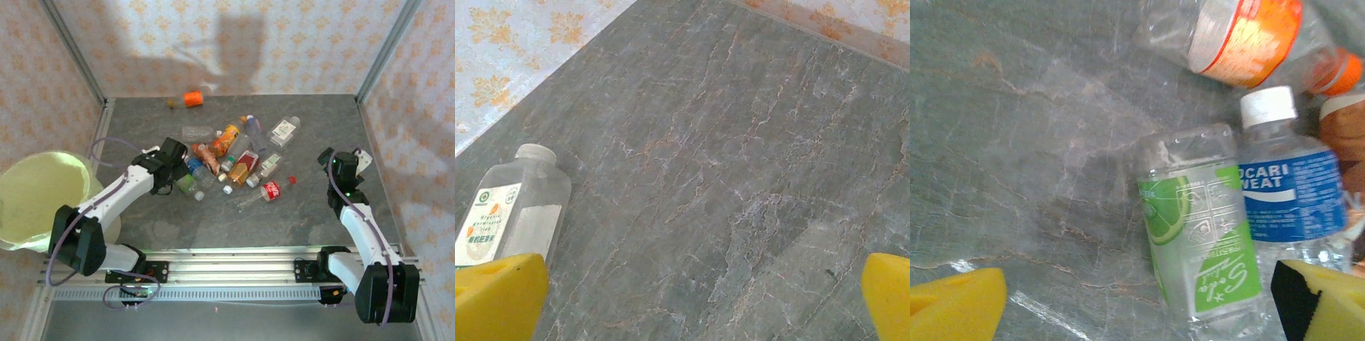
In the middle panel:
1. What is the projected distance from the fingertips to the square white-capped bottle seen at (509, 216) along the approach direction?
about 15.6cm
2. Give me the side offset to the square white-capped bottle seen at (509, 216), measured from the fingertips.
17.2cm to the left
